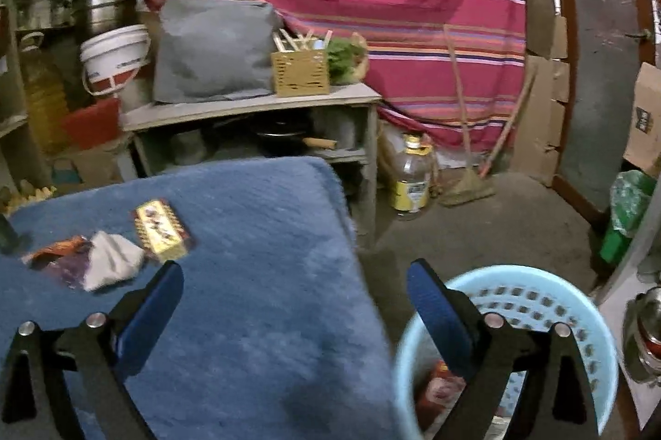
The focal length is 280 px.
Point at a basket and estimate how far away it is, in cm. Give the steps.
Pixel: (301, 73)
Opposite edges: (273, 74), (327, 71)
Size in pixels = sqrt((327 - 273)^2 + (74 - 71)^2) = 54 px
Real size ≈ 15.0 cm
Depth = focal length * real size / size in pixels = 280 * 15.0 / 54 = 77.8 cm
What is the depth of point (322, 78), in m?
0.748
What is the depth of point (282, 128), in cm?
85.2
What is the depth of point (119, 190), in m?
0.456
